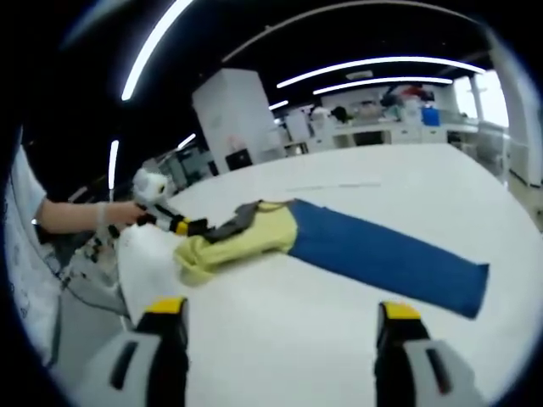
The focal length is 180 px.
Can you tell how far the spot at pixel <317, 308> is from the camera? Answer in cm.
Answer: 18.8 cm.
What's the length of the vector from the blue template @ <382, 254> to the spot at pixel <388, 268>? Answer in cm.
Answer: 2.7 cm.
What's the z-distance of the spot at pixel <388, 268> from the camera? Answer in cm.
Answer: 19.4 cm.
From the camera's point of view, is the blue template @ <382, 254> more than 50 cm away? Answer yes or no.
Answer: No.
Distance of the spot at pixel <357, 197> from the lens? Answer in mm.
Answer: 393 mm.
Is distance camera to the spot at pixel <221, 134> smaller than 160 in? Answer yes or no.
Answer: Yes.
